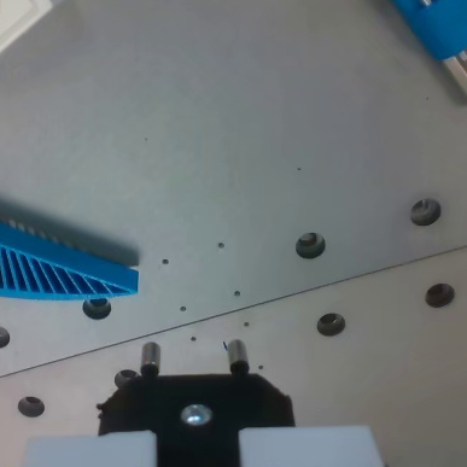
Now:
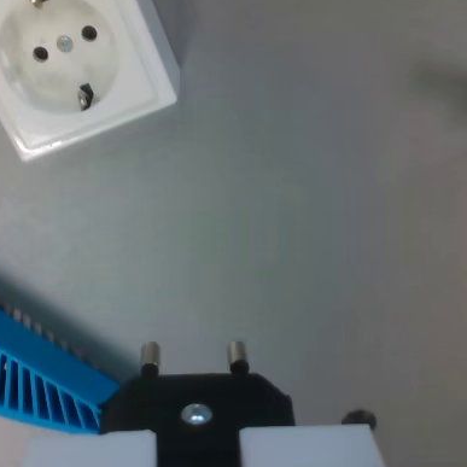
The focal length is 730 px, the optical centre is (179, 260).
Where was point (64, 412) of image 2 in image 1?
[63, 283]
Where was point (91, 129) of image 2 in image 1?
[0, 44]
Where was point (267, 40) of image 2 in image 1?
out of view
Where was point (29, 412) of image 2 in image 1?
[36, 290]
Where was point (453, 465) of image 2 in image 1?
[403, 263]
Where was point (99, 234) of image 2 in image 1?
[52, 141]
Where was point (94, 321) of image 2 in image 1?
[72, 214]
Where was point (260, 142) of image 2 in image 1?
[147, 31]
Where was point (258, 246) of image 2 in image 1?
[176, 116]
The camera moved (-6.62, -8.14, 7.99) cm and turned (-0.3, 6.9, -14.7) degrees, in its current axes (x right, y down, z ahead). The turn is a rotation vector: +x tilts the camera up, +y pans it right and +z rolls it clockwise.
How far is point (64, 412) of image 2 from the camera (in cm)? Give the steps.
Match in image 1: (63, 283)
Lens distortion: small
With the camera's turn undone = (63, 283) rotated by (0.3, -6.9, 14.7) degrees = (-30, 237)
Disparity in y = 237 - 412 = -175 px
Pixels from centre = 237 - 260 = -23 px
Depth = (focal length × move down - pixels from centre × move ahead) / disparity = (730 × (-8.14) - (-23) × 7.99) / (-175) = (-5942.2 - (-183.77)) / (-175) = -5758.43 / (-175) = 32.9 cm
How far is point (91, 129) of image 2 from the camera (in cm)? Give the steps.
Match in image 1: (0, 44)
Lens distortion: small
With the camera's turn undone = (0, 44) rotated by (0.3, -6.9, 14.7) degrees = (-31, -18)
Disparity in y = -18 - 129 = -147 px
Pixels from centre = -18 - 260 = -278 px
Depth = (focal length × move down - pixels from centre × move ahead) / disparity = (730 × (-8.14) - (-278) × 7.99) / (-147) = (-5942.2 - (-2221.22)) / (-147) = -3720.98 / (-147) = 25.3 cm
